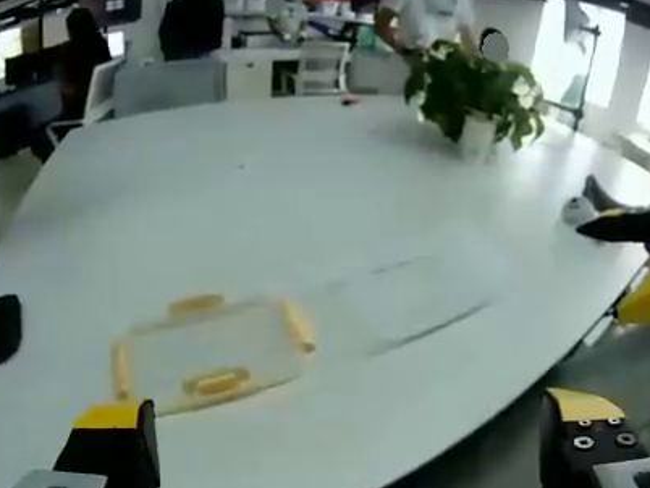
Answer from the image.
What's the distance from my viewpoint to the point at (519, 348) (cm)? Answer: 33.1
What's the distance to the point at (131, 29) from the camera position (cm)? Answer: 319.7
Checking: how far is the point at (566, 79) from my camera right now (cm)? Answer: 154.7
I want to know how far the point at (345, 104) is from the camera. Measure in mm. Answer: 1131
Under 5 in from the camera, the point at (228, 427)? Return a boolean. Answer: False
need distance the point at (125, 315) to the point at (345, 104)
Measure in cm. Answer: 102.3
